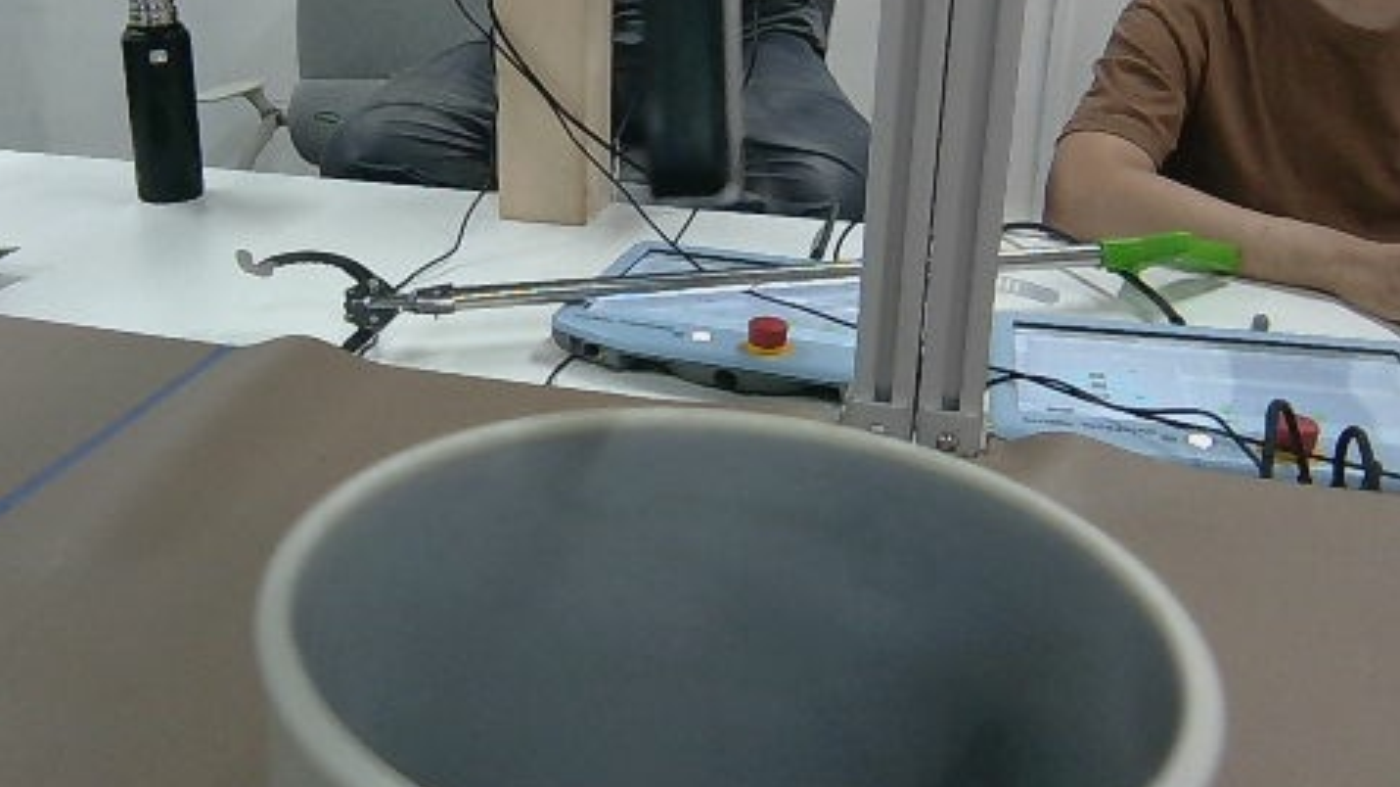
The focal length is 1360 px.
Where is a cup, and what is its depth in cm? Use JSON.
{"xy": [688, 682], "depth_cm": 16.8}
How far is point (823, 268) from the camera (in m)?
1.104
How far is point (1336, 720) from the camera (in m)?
0.477
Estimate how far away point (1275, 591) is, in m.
0.552
